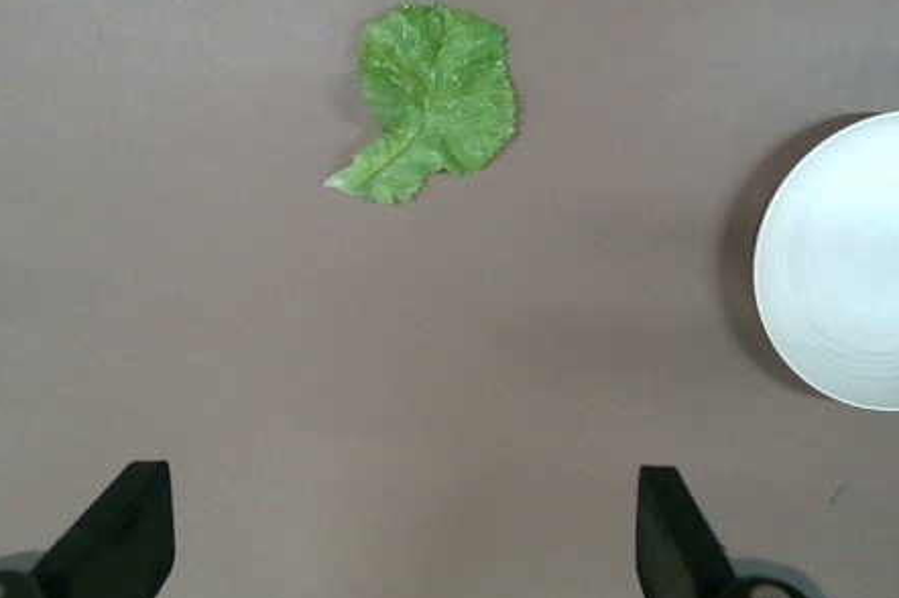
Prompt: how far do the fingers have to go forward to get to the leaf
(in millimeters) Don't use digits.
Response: Four hundred twenty-four millimetres

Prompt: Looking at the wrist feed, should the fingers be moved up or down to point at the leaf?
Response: Up

